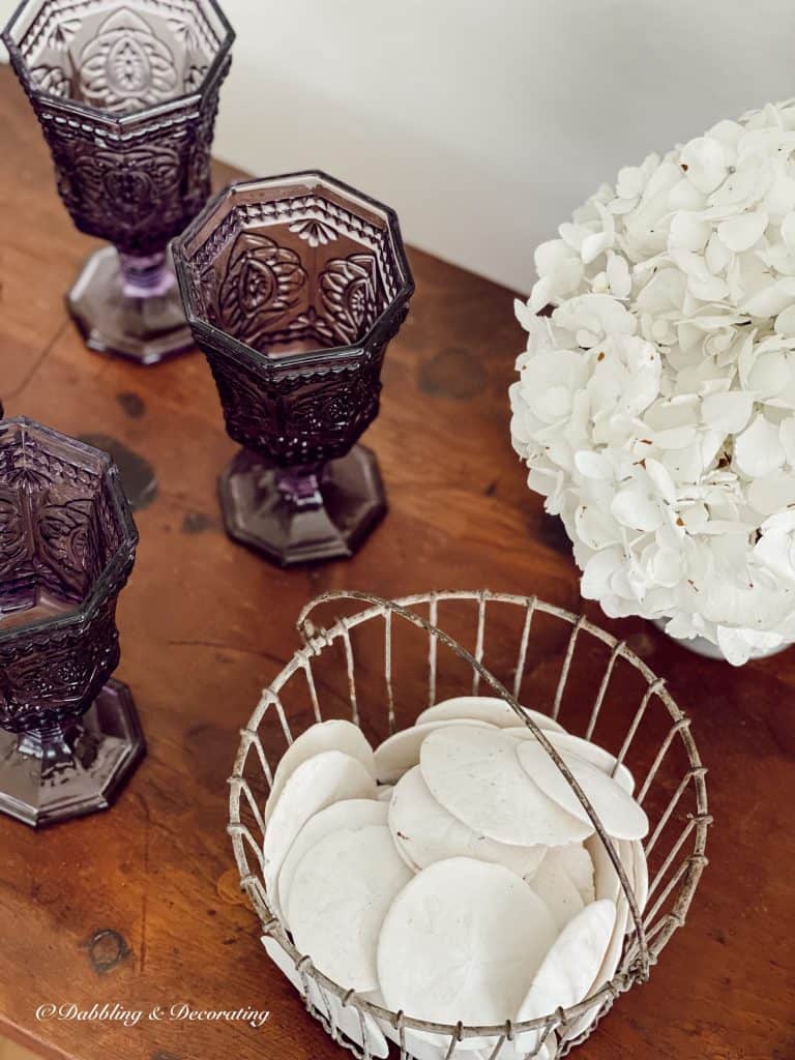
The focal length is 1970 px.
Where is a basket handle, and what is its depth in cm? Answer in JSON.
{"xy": [502, 695], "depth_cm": 65.5}
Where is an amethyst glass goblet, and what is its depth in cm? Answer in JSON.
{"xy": [296, 353], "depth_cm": 74.7}
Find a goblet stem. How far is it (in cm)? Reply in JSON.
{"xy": [51, 745], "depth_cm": 73.8}
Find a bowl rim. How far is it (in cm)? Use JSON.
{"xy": [308, 355], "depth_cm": 70.5}
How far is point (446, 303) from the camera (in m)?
0.88
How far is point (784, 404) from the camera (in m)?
0.64
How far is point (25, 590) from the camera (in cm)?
74.1
